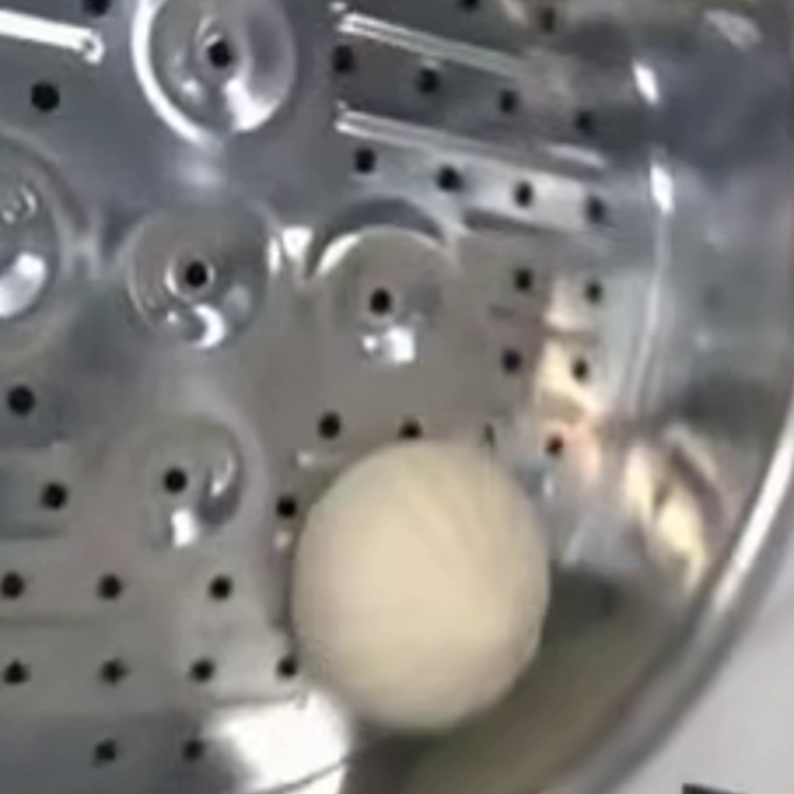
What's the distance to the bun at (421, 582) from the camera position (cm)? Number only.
28.5
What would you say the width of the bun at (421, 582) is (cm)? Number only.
6.8
